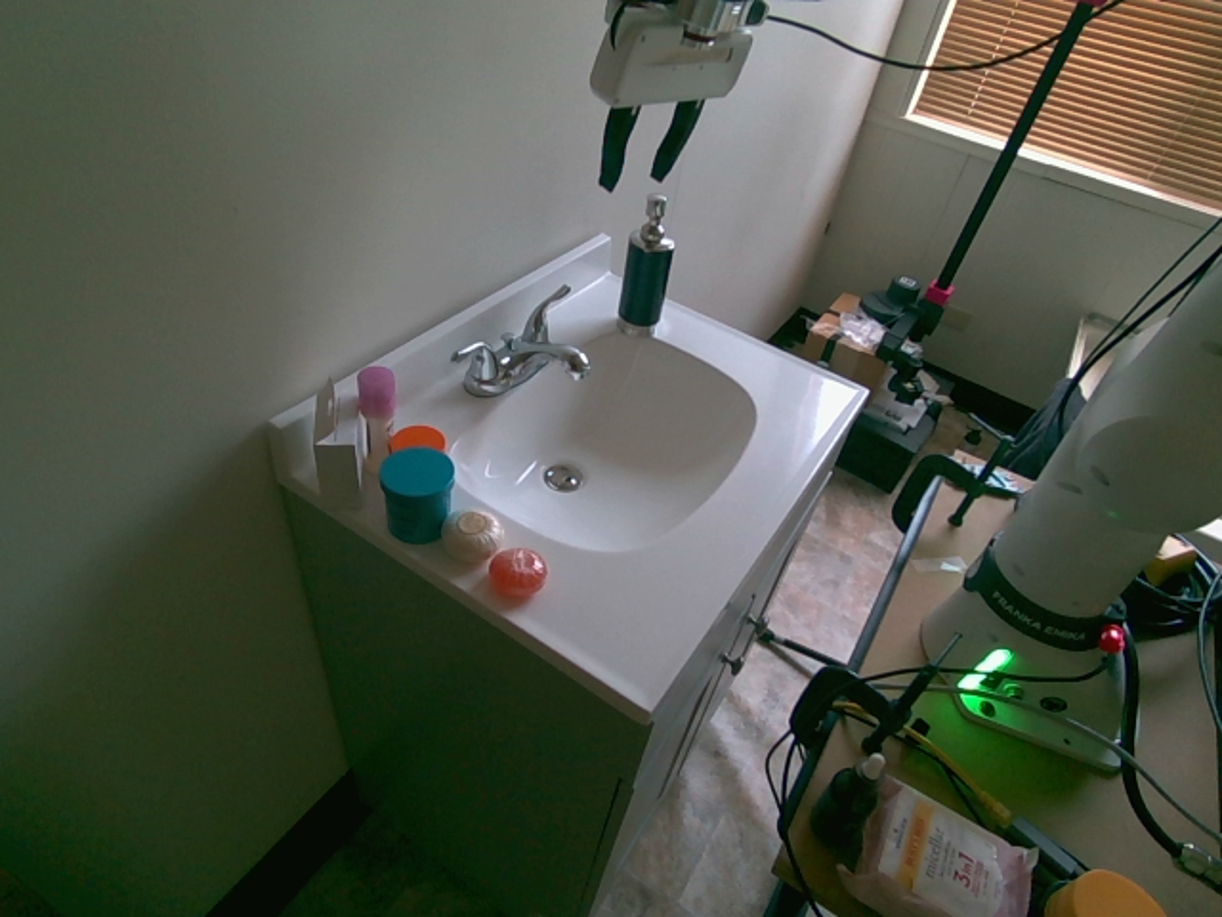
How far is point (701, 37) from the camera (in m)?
0.720
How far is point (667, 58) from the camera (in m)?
0.726
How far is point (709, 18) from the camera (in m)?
0.695
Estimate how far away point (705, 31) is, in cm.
70.3
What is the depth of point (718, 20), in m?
0.699
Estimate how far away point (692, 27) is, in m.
0.699
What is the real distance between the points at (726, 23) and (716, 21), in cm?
1.4
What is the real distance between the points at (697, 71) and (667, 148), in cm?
9.7
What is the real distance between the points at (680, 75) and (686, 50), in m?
0.023
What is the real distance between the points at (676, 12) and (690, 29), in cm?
2.4
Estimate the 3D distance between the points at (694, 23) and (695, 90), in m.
0.093
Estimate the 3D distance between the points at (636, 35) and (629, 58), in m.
0.019
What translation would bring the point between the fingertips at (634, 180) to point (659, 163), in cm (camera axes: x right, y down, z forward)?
2.9, -2.6, 1.6
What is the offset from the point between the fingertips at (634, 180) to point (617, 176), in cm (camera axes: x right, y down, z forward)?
-2.0, 1.3, -4.6
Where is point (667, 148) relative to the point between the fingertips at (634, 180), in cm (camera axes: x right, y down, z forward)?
3.7, -3.7, 0.1
